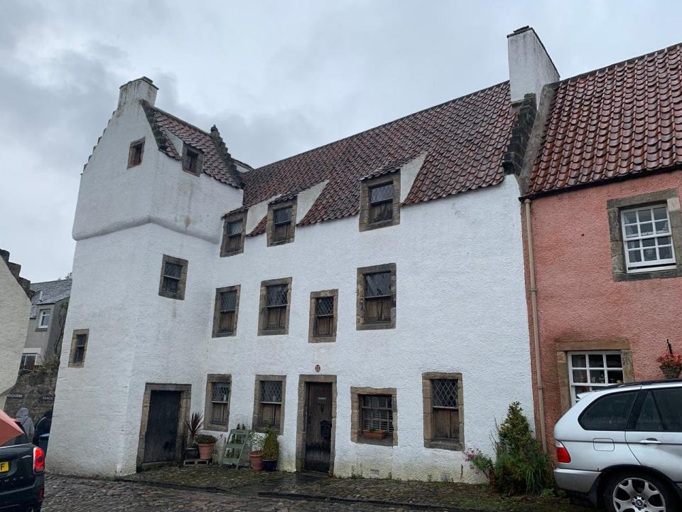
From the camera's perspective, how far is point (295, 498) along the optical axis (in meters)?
11.1

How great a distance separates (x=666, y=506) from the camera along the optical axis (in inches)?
242

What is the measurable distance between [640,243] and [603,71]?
20.7ft

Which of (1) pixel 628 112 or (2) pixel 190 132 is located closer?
(1) pixel 628 112

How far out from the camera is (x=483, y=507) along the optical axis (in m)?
9.05

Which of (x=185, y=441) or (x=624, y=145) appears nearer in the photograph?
(x=624, y=145)

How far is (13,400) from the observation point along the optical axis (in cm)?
2231

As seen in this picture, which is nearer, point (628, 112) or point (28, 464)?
point (28, 464)

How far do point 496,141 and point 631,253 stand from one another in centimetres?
467

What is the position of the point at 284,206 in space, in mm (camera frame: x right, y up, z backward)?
(-1832, 1601, -17250)

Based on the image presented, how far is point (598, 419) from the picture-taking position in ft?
23.1

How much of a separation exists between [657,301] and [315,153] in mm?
13492

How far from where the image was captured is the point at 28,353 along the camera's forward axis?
115 feet

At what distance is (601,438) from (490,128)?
9536 millimetres

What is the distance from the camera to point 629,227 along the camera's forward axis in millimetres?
10594

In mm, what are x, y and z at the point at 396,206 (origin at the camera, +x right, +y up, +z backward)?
(1482, 1312, -14133)

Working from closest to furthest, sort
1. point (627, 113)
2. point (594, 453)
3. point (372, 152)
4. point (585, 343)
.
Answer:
point (594, 453) < point (585, 343) < point (627, 113) < point (372, 152)

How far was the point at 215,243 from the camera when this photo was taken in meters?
18.6

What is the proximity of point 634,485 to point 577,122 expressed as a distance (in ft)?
29.8

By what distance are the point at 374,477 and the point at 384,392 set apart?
6.49 feet

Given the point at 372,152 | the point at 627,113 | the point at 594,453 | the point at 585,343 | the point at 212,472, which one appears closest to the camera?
the point at 594,453

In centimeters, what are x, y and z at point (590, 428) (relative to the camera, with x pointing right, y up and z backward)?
(331, -228, -705)

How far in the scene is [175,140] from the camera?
59.1ft
